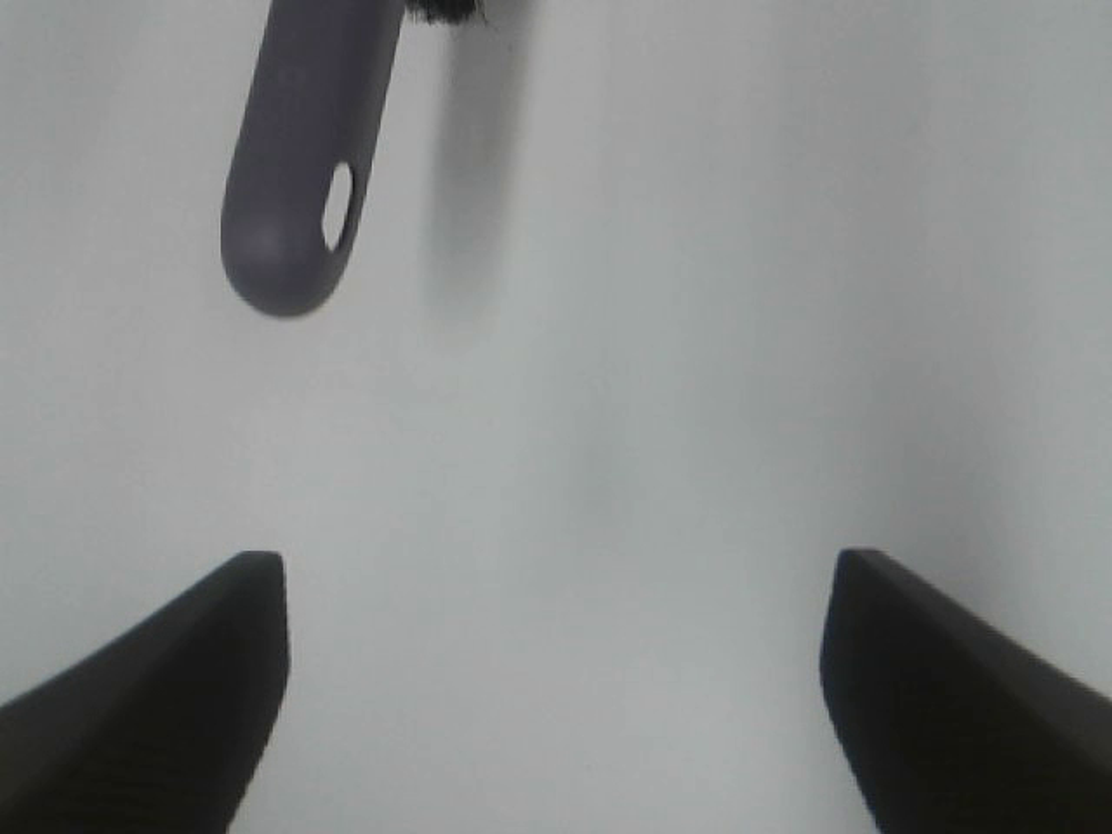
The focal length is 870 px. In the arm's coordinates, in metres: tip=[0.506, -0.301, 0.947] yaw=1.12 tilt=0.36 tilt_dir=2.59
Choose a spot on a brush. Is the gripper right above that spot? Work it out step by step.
Brush: pixel (306, 143)
Going straight down, the gripper lands at: (522, 463)
Gap right in the picture ≈ -0.054 m
Gap up in the picture ≈ 0.089 m
Picture right, in the arm's axes = (cos(yaw), sin(yaw)) = (cos(1.12), sin(1.12)) = (0.436, 0.900)
Picture up, in the arm's axes = (-sin(yaw), cos(yaw)) = (-0.900, 0.436)
Move = gap right * picture right + gap up * picture up = -0.054 * (0.436, 0.900) + 0.089 * (-0.900, 0.436) = (-0.104, -0.010) m
Goal = tip + move = (0.506, -0.301) + (-0.104, -0.010) = (0.402, -0.311) m
Length of the move = sqrt((-0.104)^2 + (-0.010)^2) = 0.104 m
Lined up (within 0.02 m)? 0.104 >= 0.02, so no
